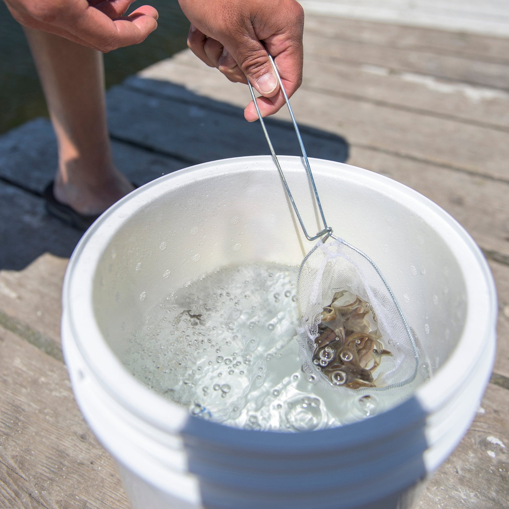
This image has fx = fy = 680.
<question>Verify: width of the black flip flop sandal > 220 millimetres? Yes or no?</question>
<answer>No</answer>
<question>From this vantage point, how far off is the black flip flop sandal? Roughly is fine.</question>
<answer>826 millimetres</answer>
